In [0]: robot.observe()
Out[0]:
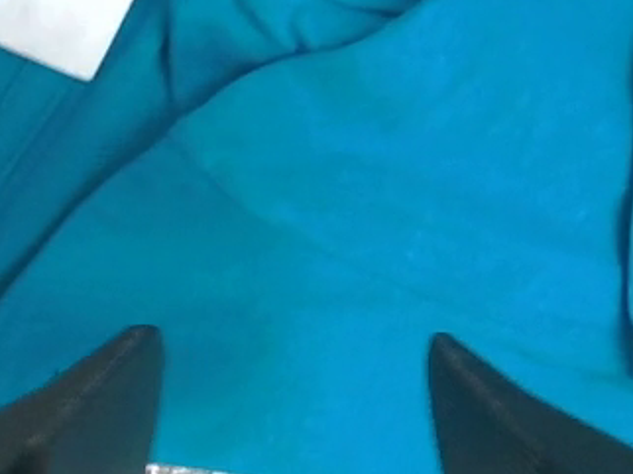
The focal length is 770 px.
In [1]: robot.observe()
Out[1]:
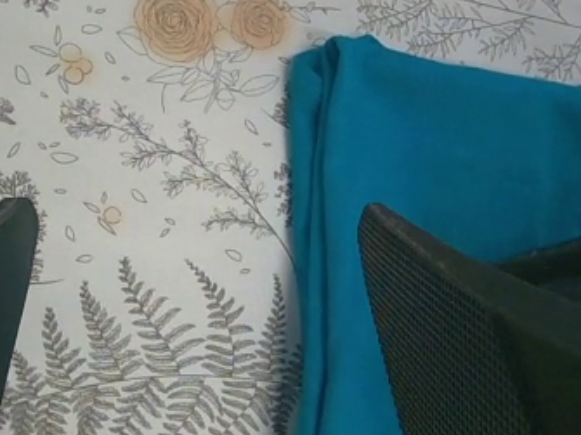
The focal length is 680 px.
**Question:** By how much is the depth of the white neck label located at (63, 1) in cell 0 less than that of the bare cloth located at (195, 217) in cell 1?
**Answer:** 15.0 centimetres.

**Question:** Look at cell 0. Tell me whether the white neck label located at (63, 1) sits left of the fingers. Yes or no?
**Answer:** Yes.

